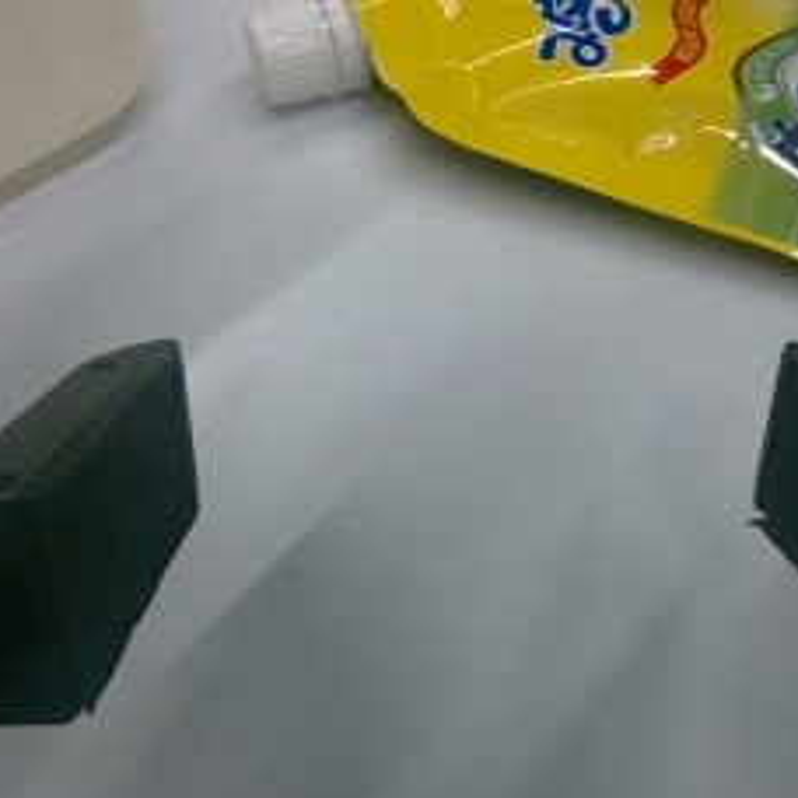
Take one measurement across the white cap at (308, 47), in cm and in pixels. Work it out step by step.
Physical span ≈ 2.2 cm
Edge pixels: (254, 58), (357, 38)
Span in the image = √((357 - 254)² + (58 - 38)²) = 105 px
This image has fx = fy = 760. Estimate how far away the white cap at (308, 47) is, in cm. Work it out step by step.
Distance from the camera = focal length × physical span / span in the image = 760 × 2.2 / 105 = 15.9 cm
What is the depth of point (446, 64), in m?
0.157
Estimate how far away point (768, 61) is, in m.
0.150
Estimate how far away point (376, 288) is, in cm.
14.2
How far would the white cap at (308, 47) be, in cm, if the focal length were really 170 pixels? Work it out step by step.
Distance from the camera = focal length × physical span / span in the image = 170 × 2.2 / 105 = 3.6 cm
